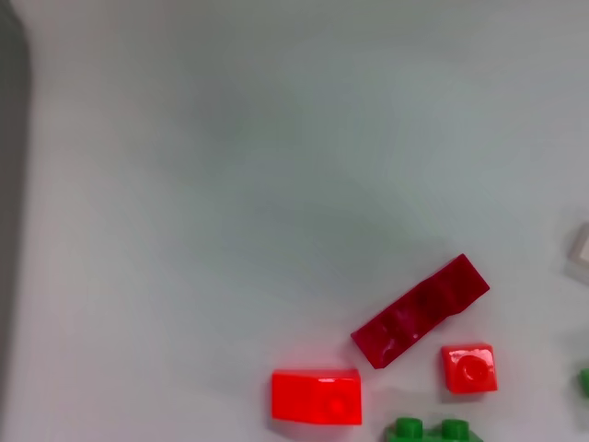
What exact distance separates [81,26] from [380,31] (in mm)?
121

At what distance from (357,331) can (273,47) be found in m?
0.116

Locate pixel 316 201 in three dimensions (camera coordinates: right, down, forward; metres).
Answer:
(0.011, -0.009, 0.216)

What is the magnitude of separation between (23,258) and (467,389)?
171 millimetres

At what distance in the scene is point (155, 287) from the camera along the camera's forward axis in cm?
21.6

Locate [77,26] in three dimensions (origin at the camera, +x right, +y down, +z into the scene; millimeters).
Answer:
(-86, -81, 231)

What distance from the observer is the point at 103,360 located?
0.704 ft

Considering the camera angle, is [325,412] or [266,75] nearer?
[325,412]

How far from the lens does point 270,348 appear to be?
8.30 inches

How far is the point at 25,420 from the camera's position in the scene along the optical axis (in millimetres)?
214

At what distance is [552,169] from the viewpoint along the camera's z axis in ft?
0.696

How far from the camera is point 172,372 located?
0.212 meters

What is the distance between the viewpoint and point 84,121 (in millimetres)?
226

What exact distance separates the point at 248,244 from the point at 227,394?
0.056 m

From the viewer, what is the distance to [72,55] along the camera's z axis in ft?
0.755
